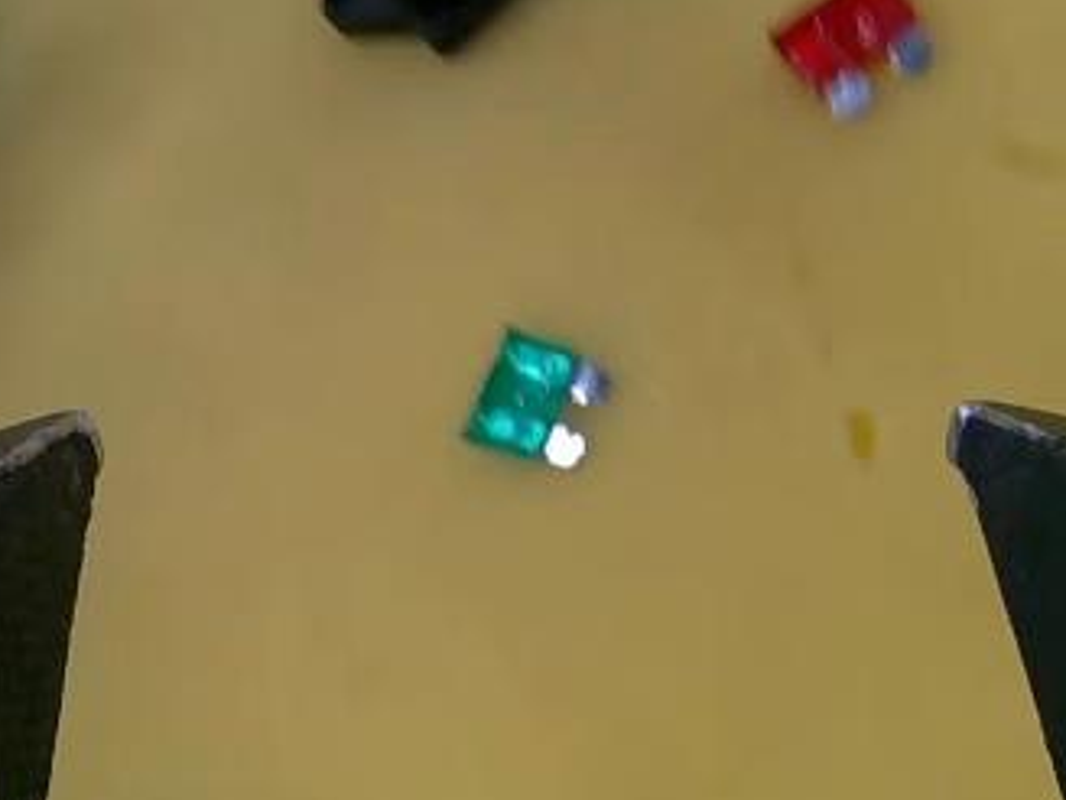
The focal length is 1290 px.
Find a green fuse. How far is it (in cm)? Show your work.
Pixel: (541, 378)
Opposite edges: (518, 454), (563, 346)
Size in the image = √((563 - 518)² + (454 - 346)²) = 117 px
True size ≈ 1.8 cm
Depth = focal length × true size / size in the image = 1290 × 1.8 / 117 = 19.8 cm
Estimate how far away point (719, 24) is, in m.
0.208
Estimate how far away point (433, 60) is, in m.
0.240
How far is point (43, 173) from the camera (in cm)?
29.0
